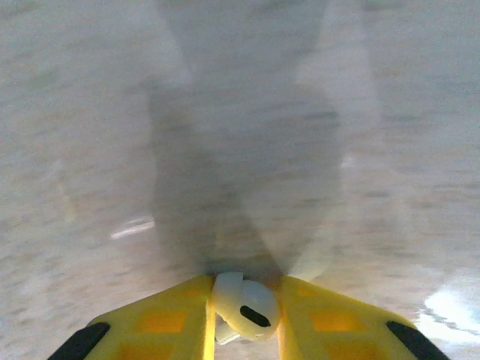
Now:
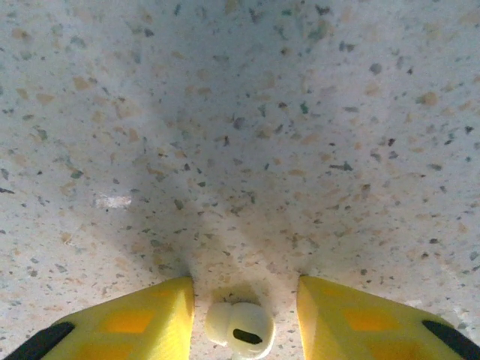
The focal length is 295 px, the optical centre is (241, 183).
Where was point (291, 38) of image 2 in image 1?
out of view
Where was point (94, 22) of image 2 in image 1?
out of view
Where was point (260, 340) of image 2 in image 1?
moved
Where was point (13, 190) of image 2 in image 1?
out of view
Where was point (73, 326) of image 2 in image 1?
on the gripper
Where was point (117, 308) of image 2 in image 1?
on the gripper
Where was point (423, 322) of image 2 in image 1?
on the gripper
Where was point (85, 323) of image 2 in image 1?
on the gripper
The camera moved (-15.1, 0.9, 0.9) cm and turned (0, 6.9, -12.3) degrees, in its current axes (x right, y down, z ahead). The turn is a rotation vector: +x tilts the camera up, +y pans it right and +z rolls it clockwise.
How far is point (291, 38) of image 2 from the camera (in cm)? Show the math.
Match in image 1: out of view, so can't triangulate
Depth ~ 5.7 cm
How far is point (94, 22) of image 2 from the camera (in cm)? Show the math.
Match in image 1: out of view, so can't triangulate
Depth ~ 5.6 cm
